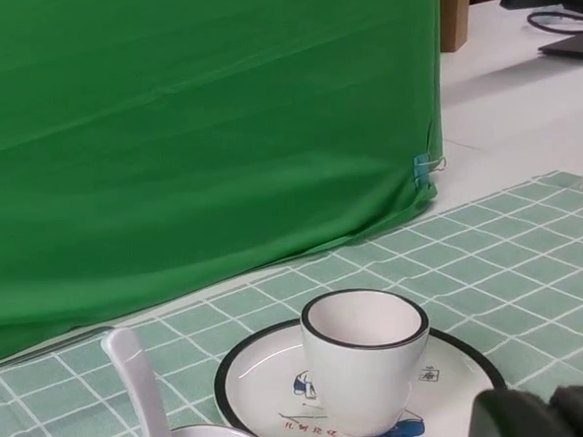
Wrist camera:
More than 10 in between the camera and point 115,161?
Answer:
Yep
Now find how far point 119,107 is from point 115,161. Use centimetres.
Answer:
4.3 cm
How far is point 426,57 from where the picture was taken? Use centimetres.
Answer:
87.9 cm
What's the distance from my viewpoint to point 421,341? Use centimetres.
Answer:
55.0 cm
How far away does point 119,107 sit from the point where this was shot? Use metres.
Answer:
0.677 m
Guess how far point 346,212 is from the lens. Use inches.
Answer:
34.4 in
